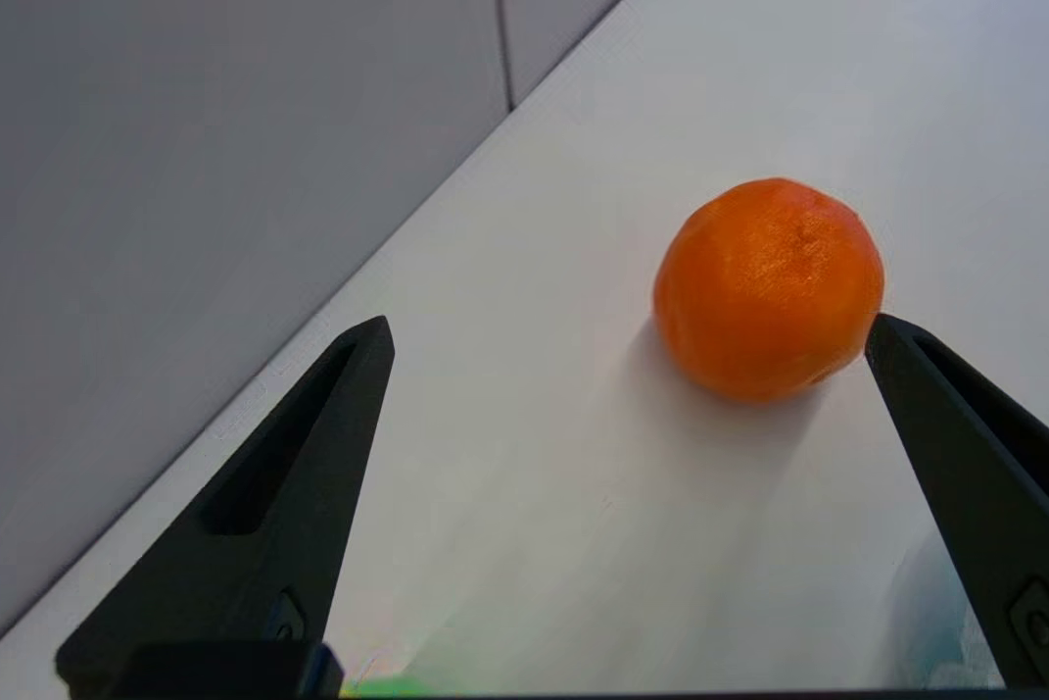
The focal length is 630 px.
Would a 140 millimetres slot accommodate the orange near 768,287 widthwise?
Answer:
Yes.
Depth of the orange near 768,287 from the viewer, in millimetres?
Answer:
191
